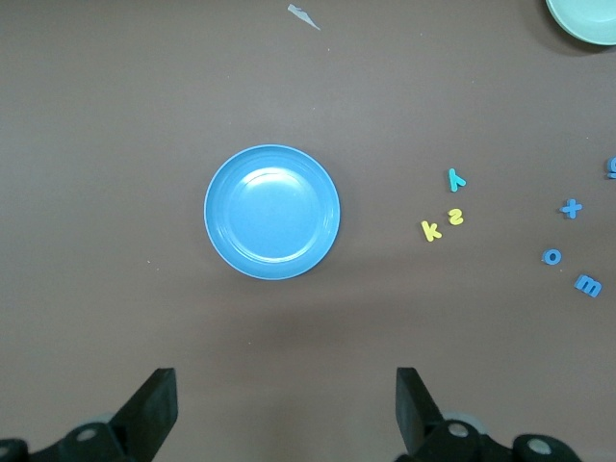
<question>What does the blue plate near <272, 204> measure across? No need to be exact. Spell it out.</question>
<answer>twenty centimetres</answer>
